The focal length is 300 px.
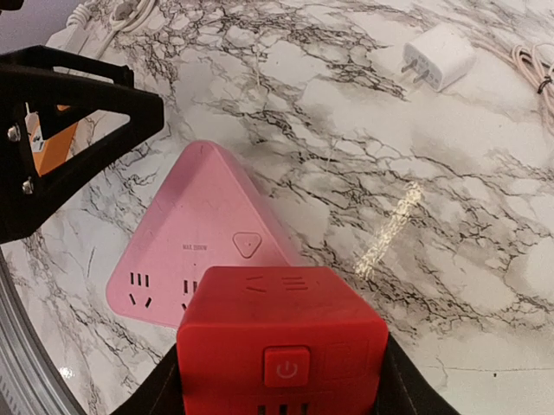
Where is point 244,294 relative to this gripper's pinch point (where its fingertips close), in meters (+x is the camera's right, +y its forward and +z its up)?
(-0.009, 0.000, 0.023)

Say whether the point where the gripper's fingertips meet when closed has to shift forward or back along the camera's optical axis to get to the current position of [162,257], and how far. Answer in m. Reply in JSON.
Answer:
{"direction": "forward", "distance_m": 0.075}

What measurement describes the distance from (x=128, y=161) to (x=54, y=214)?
0.112m

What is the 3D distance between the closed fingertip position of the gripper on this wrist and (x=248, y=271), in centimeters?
3.7

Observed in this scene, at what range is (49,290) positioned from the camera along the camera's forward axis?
0.238 meters

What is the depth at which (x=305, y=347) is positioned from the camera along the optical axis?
72 mm

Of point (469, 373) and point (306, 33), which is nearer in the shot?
point (469, 373)

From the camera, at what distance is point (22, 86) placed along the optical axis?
0.070 metres

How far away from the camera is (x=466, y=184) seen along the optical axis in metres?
0.173

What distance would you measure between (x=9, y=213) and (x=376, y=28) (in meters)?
0.286

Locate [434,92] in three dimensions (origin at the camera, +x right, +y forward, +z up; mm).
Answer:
(127, 194, 86)

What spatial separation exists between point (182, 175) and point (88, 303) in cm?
15.8

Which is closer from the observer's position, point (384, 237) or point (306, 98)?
point (384, 237)

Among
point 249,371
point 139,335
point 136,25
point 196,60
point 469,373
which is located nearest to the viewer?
point 249,371

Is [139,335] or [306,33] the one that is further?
[306,33]

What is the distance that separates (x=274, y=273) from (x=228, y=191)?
0.063 metres

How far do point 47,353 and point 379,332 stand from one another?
31.8 centimetres

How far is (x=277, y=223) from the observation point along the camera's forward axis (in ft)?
0.576

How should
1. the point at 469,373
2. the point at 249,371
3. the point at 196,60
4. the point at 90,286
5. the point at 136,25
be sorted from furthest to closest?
1. the point at 136,25
2. the point at 196,60
3. the point at 90,286
4. the point at 469,373
5. the point at 249,371

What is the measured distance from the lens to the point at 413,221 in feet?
0.580

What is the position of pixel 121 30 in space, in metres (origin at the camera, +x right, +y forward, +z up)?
(-0.195, 0.313, 0.230)

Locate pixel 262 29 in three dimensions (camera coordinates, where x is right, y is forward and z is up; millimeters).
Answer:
(-7, 252, 167)

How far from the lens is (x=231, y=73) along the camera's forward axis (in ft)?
0.802

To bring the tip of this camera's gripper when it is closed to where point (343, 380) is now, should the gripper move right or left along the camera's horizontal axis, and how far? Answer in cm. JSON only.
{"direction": "right", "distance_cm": 1.9}

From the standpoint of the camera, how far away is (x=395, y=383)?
6.5 centimetres

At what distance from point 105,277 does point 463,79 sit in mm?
338

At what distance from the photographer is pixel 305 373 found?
6.9 centimetres
